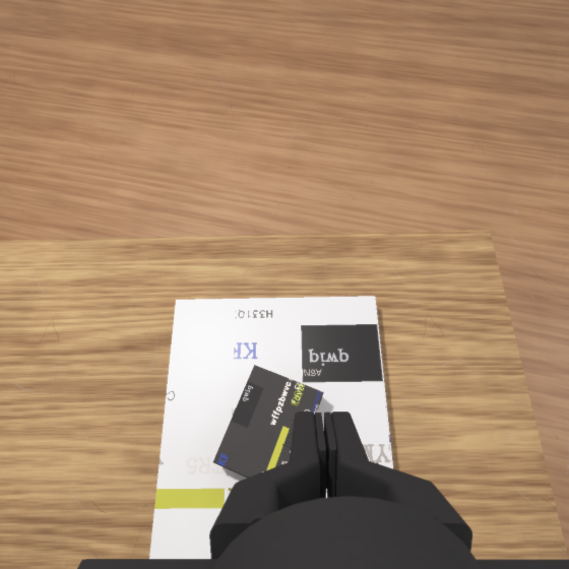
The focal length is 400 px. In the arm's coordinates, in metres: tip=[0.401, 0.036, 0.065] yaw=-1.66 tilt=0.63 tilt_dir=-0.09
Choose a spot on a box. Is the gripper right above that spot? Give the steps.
Box: pixel (264, 423)
Where the gripper would land, going straight down: (310, 445)
Gap right in the picture: about -0.028 m
Gap up in the picture: about 0.014 m
Picture right, in the arm's axes = (cos(yaw), sin(yaw)) = (cos(-1.66), sin(-1.66)) = (-0.089, -0.996)
Picture up, in the arm's axes = (-sin(yaw), cos(yaw)) = (0.996, -0.089)
Move = gap right * picture right + gap up * picture up = -0.028 * (-0.089, -0.996) + 0.014 * (0.996, -0.089) = (0.016, 0.027) m
Target = tip + move = (0.401, 0.036) + (0.016, 0.027) = (0.417, 0.063) m
Length of the move = sqrt(0.016^2 + 0.027^2) = 0.031 m
Lined up (within 0.02 m)? 0.031 >= 0.02, so no
